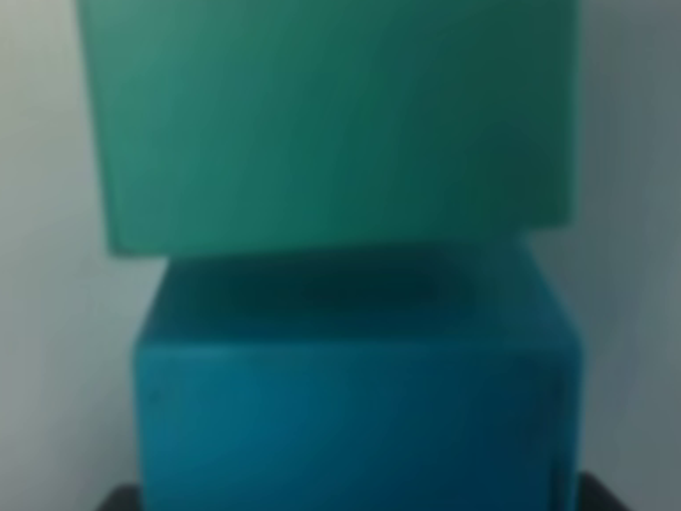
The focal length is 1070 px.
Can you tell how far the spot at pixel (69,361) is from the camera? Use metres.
Maybe 0.143 m.

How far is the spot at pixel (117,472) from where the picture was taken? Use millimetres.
149 mm or so.

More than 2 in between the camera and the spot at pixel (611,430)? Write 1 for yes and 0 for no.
1

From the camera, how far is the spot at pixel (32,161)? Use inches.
Approximately 5.3 in.

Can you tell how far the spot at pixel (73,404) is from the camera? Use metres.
0.145 m, roughly.

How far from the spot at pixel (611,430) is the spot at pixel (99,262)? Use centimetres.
Straight line: 7.4 cm.

